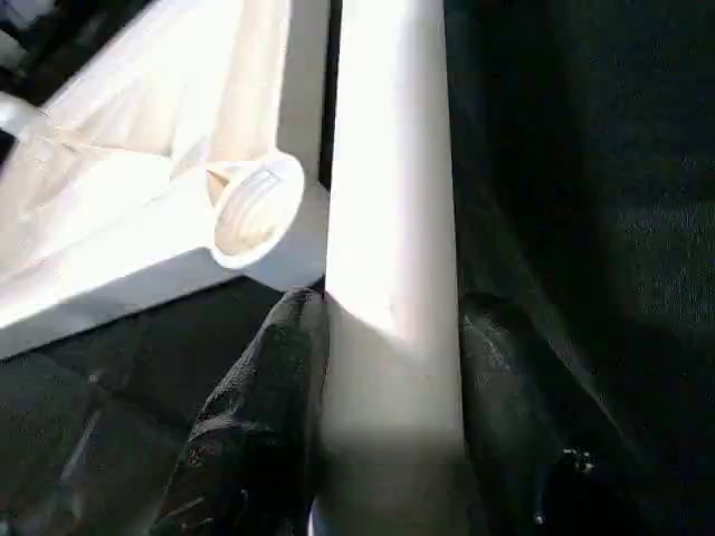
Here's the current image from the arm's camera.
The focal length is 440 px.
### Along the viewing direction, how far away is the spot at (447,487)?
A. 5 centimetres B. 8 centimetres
B. 8 centimetres

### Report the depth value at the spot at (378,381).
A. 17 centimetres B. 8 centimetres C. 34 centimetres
B. 8 centimetres

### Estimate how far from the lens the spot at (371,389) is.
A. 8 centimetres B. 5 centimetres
A. 8 centimetres

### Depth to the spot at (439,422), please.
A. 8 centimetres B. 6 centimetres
A. 8 centimetres

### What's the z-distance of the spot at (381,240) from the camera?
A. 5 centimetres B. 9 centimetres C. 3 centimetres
B. 9 centimetres

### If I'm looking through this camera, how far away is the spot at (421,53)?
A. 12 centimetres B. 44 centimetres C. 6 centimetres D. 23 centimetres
A. 12 centimetres

